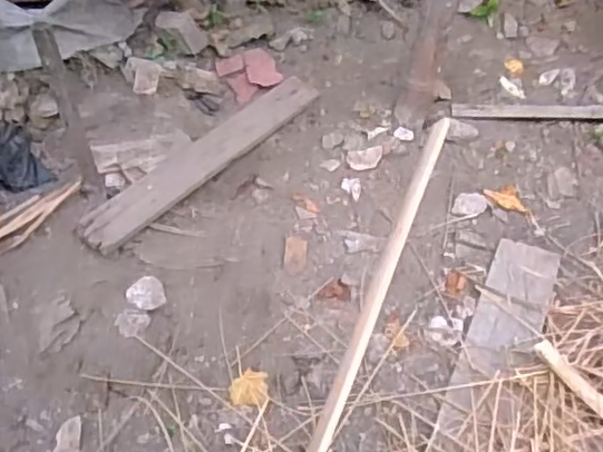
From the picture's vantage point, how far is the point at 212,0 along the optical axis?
1.487 meters

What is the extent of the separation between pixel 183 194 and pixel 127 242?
5.54 inches

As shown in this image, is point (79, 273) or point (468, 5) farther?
point (468, 5)

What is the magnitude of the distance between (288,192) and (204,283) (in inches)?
9.96

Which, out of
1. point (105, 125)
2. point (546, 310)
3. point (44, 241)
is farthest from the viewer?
point (105, 125)

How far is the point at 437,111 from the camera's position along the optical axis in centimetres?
138.9

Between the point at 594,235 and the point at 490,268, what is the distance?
0.655ft

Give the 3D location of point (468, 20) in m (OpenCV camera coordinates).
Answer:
(0.394, -0.484, 1.580)

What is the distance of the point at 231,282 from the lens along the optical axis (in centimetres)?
113.9

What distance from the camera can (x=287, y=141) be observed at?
1.349 meters

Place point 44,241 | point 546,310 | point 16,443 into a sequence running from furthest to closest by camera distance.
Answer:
point 44,241, point 546,310, point 16,443

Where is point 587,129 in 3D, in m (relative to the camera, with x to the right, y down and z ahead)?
(0.586, -0.197, 1.376)

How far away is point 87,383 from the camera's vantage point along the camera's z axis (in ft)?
3.336

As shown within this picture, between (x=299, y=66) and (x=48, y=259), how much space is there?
2.246 feet

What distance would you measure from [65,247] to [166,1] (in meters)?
0.620

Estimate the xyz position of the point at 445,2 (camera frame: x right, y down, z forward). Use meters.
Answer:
(0.256, -0.398, 1.195)

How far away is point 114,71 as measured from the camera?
4.541 feet

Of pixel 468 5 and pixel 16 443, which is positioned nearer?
pixel 16 443

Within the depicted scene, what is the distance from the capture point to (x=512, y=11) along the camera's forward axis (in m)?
1.597

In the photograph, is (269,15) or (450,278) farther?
(269,15)

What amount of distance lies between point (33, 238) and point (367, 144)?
654 mm

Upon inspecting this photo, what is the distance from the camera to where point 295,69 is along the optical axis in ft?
4.862

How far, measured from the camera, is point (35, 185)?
4.210 ft
